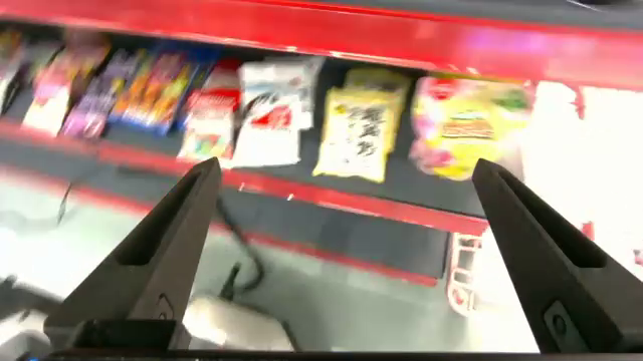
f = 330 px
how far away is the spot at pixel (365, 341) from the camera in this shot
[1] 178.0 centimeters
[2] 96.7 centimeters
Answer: 2
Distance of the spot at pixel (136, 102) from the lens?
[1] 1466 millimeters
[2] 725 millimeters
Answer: 2
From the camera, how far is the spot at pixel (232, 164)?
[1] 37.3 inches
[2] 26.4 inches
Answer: 2
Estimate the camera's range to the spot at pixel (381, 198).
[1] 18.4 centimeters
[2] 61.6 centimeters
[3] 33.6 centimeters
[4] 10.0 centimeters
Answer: 2
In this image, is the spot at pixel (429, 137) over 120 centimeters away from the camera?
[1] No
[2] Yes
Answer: 1
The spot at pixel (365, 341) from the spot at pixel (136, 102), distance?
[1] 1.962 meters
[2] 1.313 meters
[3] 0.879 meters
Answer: 3
